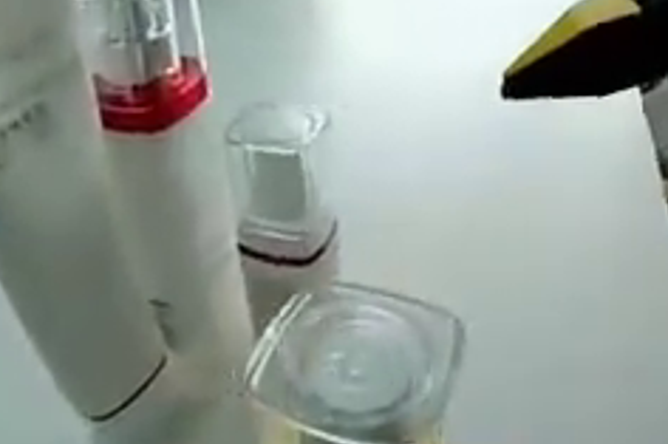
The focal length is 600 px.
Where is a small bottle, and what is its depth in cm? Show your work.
Position in the image: (284, 216)
Edge pixels: (238, 218), (331, 209)
Apparent size = sqrt((331 - 238)^2 + (218 - 209)^2) = 93 px
Physical size ≈ 2.9 cm
Depth = focal length * physical size / apparent size = 600 * 2.9 / 93 = 18.7 cm
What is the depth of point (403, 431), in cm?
7.6
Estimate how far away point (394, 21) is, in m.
0.629
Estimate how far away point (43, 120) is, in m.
0.144
